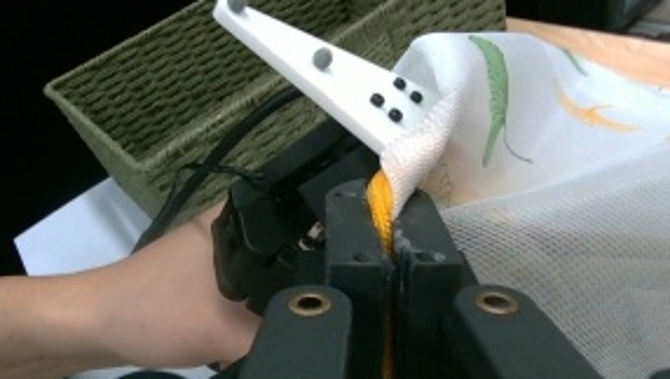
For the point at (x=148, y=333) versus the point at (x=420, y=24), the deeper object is the point at (x=420, y=24).
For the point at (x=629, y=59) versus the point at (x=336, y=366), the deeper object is the point at (x=629, y=59).
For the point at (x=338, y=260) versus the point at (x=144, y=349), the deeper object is the point at (x=144, y=349).
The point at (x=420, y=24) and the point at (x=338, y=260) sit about 0.391 m from each other.
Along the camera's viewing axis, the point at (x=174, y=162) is 0.338 m out.
